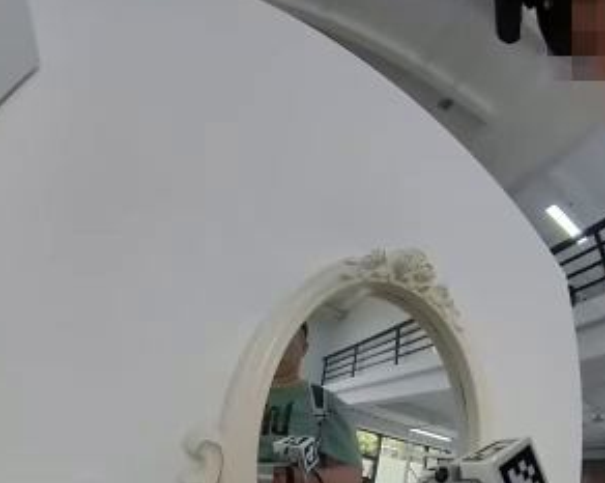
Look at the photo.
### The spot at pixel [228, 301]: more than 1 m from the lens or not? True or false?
false

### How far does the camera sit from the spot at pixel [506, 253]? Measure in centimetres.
95 cm

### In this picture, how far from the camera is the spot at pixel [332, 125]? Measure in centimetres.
89 cm

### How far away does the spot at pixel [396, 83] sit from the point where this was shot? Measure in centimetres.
428 cm

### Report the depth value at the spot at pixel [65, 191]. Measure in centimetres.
50 cm

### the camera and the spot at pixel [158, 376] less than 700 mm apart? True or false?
true

